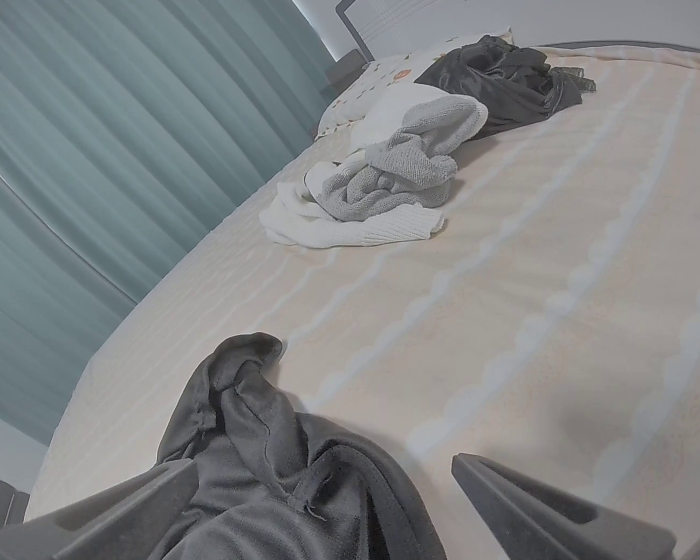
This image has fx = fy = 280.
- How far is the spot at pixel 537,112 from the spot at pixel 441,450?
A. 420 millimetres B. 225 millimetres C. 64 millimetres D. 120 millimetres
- A
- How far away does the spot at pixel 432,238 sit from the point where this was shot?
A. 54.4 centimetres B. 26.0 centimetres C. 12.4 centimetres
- B
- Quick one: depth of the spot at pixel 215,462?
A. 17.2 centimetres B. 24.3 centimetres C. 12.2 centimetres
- A
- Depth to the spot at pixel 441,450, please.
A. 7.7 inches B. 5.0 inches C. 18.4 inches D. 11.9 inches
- B
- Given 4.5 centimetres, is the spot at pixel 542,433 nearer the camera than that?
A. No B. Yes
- A
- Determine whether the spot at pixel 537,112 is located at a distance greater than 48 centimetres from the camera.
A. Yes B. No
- B
